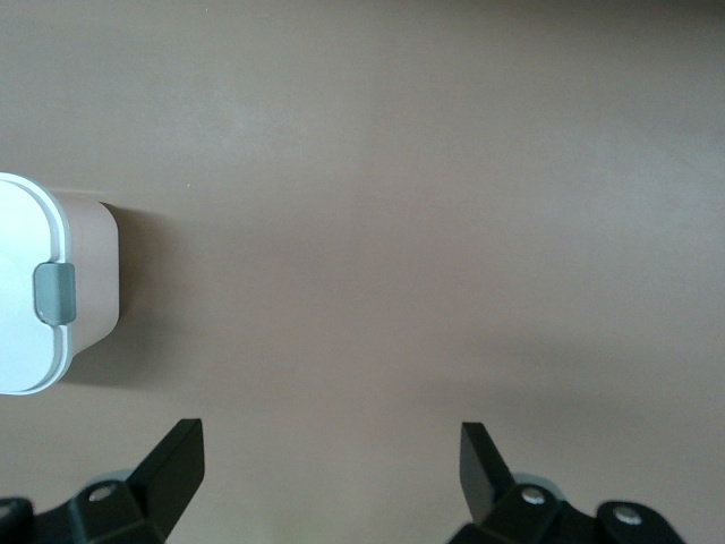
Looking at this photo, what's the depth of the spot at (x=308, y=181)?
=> 57.1 centimeters
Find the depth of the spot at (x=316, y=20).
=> 54.2 centimeters
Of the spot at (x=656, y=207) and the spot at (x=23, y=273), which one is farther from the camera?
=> the spot at (x=656, y=207)
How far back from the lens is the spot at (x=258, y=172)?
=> 57.3 centimeters
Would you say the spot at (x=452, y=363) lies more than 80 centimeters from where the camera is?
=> no
